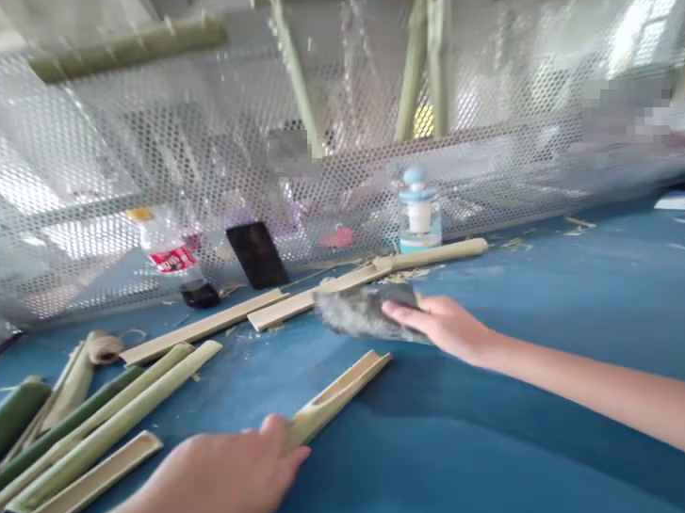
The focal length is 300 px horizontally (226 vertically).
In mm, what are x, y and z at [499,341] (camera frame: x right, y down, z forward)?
(140, 102, 263)

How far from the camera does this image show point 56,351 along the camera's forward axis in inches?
18.51

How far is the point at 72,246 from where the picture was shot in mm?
505

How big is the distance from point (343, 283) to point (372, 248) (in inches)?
7.39

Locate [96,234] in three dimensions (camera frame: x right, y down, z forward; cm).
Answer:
(-42.9, -5.1, 50.6)

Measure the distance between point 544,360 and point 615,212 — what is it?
0.611m

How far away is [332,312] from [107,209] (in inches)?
17.96

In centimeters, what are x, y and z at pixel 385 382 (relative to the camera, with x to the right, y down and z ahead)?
(4.6, 18.1, 30.3)

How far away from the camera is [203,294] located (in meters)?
0.529

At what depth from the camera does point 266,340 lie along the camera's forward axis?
0.418 m

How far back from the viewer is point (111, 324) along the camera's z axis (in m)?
0.529

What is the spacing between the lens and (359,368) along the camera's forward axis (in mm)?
311

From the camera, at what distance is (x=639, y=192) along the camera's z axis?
0.721 m

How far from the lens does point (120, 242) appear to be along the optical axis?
52.7 centimetres

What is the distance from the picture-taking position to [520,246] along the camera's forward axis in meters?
0.592

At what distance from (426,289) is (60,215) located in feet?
2.035

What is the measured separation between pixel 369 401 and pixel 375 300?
137mm
